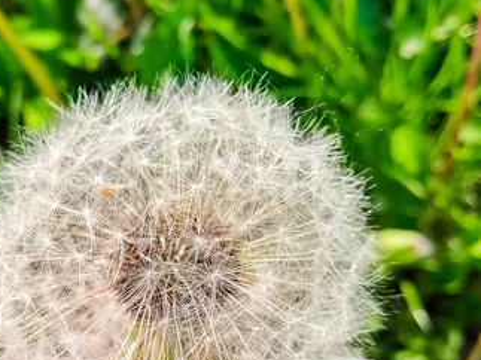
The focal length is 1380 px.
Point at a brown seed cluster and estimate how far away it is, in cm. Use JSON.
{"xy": [176, 265], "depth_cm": 15.1}
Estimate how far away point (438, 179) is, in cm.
18.9
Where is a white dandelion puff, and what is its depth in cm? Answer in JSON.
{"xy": [176, 280], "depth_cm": 15.0}
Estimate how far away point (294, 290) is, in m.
0.150
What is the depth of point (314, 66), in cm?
19.2
